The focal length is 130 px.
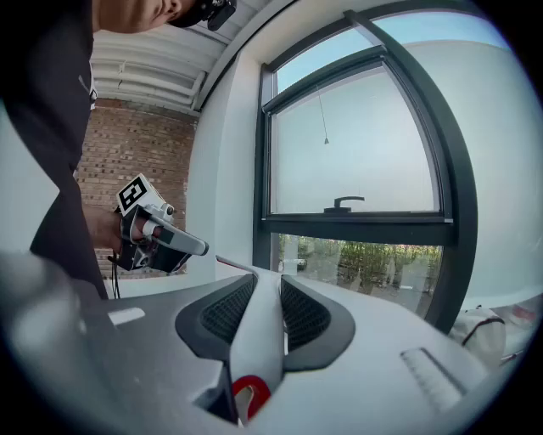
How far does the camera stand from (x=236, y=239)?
70.6cm

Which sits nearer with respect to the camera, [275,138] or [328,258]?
[328,258]

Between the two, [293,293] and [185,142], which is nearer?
[293,293]

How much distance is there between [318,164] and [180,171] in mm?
1647

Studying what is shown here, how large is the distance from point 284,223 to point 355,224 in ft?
1.16

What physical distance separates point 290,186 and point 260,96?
863mm

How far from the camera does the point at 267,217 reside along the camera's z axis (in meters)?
0.77

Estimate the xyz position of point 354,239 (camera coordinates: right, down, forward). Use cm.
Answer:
(32.7, 9.4, 44.4)

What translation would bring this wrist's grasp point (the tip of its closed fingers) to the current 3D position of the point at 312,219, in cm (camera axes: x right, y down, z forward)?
(20.7, -3.2, 48.2)

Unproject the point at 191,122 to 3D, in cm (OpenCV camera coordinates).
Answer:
(-115.1, -134.3, 144.9)

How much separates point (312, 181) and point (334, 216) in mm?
233

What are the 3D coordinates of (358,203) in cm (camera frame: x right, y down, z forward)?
(37.7, -5.0, 48.5)

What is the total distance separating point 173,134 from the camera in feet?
4.28

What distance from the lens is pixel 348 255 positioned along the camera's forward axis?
54.7 centimetres

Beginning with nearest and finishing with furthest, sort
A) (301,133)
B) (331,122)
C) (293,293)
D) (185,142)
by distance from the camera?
(293,293), (331,122), (301,133), (185,142)

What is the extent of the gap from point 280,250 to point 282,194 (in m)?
0.39

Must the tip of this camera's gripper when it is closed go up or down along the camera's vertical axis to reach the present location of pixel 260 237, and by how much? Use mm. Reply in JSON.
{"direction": "down", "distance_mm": 85}

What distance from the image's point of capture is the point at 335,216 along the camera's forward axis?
52.4 cm

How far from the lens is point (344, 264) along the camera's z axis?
0.56 meters

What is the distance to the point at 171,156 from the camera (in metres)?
1.32

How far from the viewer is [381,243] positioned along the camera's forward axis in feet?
1.23

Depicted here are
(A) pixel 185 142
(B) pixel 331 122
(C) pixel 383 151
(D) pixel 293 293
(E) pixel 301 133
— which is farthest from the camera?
(A) pixel 185 142

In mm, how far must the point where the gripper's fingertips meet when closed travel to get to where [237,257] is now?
654

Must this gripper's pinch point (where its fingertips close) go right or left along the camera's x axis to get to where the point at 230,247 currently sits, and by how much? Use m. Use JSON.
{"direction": "left", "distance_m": 0.214}

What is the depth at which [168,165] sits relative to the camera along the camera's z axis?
1302 millimetres

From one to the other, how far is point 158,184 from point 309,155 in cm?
166.9

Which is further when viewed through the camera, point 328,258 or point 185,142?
point 185,142
